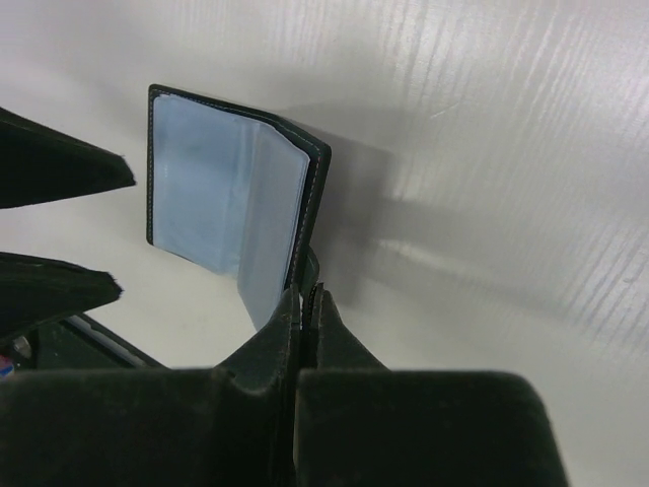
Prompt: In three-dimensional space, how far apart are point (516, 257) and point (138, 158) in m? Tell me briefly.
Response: Best guess: 0.232 m.

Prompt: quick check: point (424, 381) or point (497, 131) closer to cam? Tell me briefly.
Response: Looks like point (424, 381).

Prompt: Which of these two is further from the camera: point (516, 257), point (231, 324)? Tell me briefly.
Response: Probably point (231, 324).

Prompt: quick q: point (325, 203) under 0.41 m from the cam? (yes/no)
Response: Yes.

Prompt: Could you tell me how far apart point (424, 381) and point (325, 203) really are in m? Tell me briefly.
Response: approx 0.174 m

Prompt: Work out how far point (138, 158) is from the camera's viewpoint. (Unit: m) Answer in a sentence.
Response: It's roughly 0.259 m from the lens.

